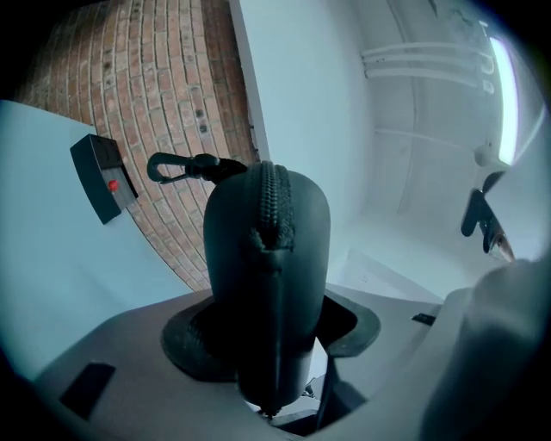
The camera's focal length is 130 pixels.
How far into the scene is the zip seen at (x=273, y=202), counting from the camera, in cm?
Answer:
Around 5.7 cm.
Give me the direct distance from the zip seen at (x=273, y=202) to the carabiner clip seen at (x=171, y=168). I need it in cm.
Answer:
Around 62.1 cm.
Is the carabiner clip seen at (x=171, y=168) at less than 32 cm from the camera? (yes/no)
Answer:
No.
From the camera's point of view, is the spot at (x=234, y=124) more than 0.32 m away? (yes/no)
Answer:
Yes.
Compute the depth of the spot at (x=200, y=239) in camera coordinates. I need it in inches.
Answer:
Around 25.1 in.
